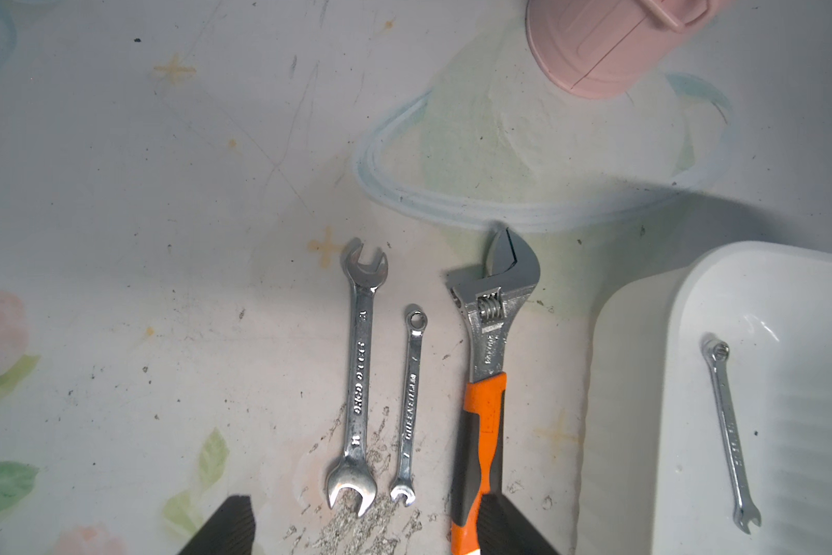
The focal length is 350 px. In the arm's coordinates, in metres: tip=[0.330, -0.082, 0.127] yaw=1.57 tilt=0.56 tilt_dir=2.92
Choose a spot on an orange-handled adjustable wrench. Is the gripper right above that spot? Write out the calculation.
Orange-handled adjustable wrench: at (483, 389)
Spot straight below the gripper: (340, 399)
Gap right in the image ≈ 0.085 m
Gap up in the image ≈ 0.006 m
Image right, in the arm's axes = (cos(yaw), sin(yaw)) = (cos(1.57), sin(1.57)) = (0.001, 1.000)
Image up, in the arm's axes = (-sin(yaw), cos(yaw)) = (-1.000, 0.001)
Move = gap right * image right + gap up * image up = 0.085 * (0.001, 1.000) + 0.006 * (-1.000, 0.001) = (-0.006, 0.085) m
New position = tip + move = (0.330, -0.082) + (-0.006, 0.085) = (0.324, 0.003) m
Distance to move = sqrt((-0.006)^2 + 0.085^2) = 0.085 m
Lined up (within 0.02 m)? 0.085 >= 0.02, so no
